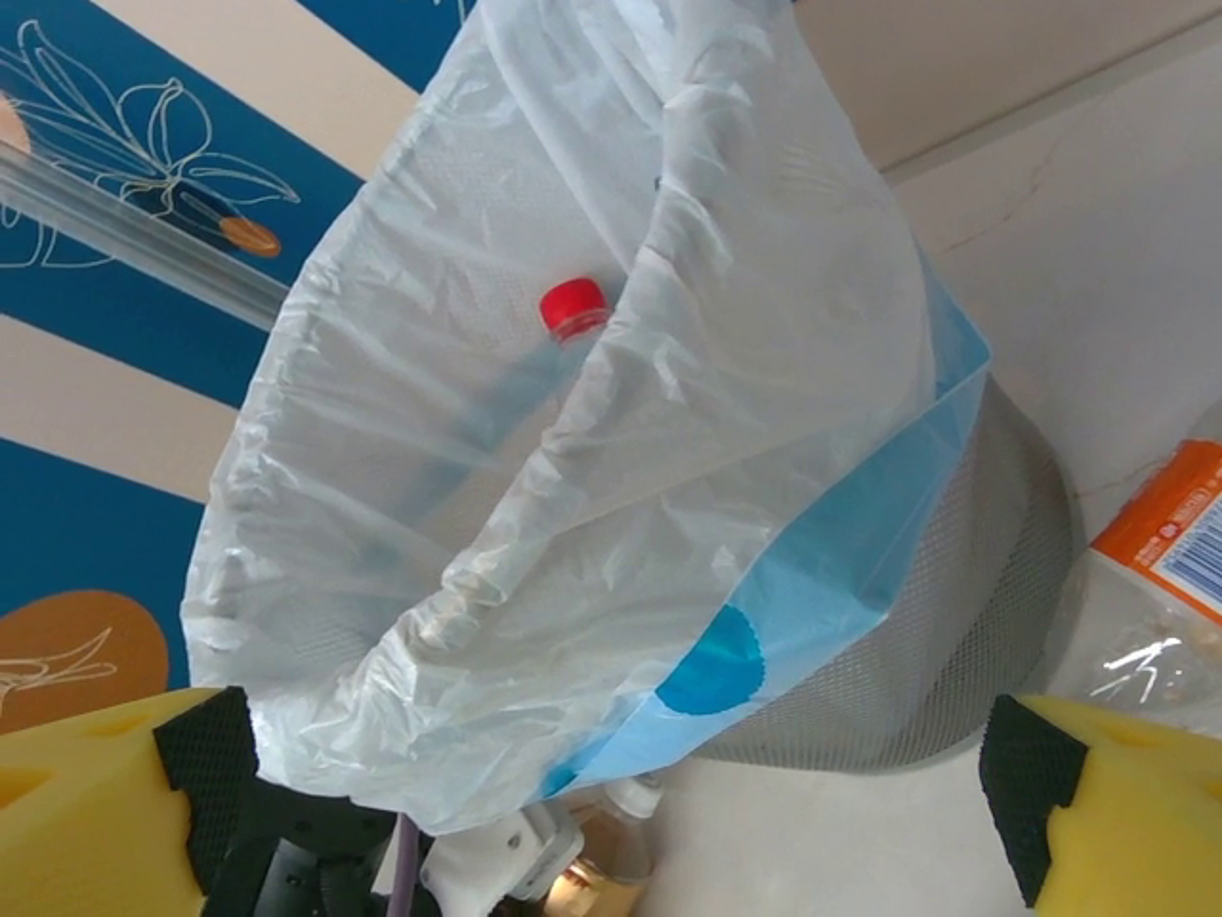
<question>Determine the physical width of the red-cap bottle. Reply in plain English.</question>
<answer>The red-cap bottle: about 3.2 cm.</answer>
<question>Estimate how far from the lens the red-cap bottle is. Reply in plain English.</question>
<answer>The red-cap bottle sits about 36.4 cm away.</answer>
